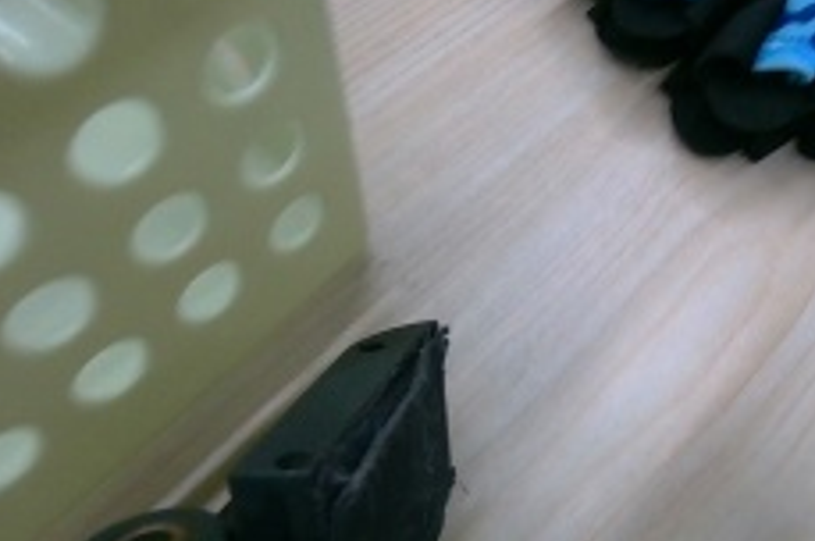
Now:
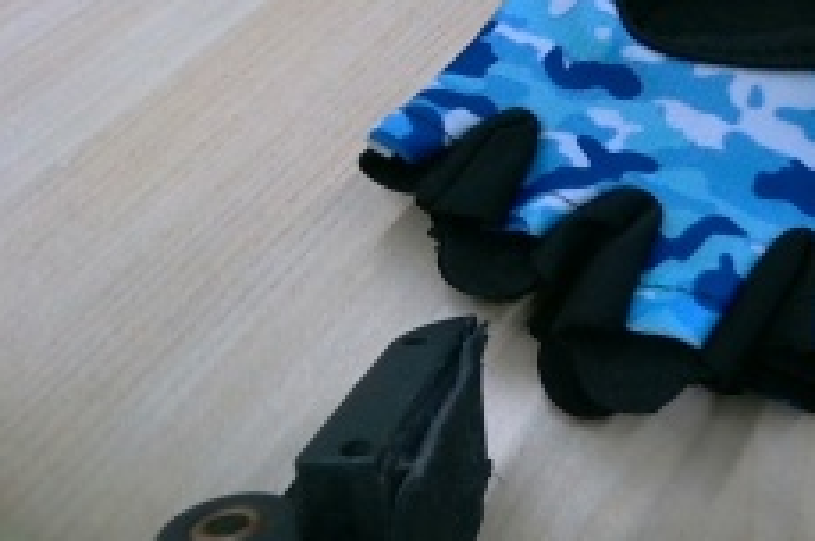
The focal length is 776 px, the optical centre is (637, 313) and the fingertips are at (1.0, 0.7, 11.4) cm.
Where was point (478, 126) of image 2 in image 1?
out of view
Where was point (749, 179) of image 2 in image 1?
out of view
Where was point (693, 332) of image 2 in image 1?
[809, 67]
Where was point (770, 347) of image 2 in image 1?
out of view
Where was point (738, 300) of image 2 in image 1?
out of view
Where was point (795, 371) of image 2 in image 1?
out of view
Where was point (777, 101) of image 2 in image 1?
out of view
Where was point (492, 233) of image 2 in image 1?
out of view
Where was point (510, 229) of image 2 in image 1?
out of view
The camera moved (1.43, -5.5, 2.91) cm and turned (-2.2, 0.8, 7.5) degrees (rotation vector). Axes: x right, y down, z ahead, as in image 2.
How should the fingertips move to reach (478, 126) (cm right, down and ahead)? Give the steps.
In image 1: out of view, so can't triangulate
Estimated depth ≈ 13.1 cm
Right of the camera = (x − centre x) × depth / focal length = (478 − 637) × 13.1 / 776 = -2.7 cm
Down from the camera = (y − centre y) × depth / focal length = (126 − 313) × 13.1 / 776 = -3.2 cm
Offset = (right, down, depth) − fingertips = (-2.7, -3.2, 13.1) − (1.0, 0.7, 11.4) = (-3.7, -3.9, 1.7) cm
Between the fingers? no
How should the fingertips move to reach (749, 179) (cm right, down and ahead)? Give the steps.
In image 1: out of view, so can't triangulate
Estimated depth ≈ 13.5 cm
Right of the camera = (x − centre x) × depth / focal length = (749 − 637) × 13.5 / 776 = 1.9 cm
Down from the camera = (y − centre y) × depth / focal length = (179 − 313) × 13.5 / 776 = -2.3 cm
Offset = (right, down, depth) − fingertips = (1.9, -2.3, 13.5) − (1.0, 0.7, 11.4) = (0.9, -3.0, 2.1) cm
Between the fingers? no
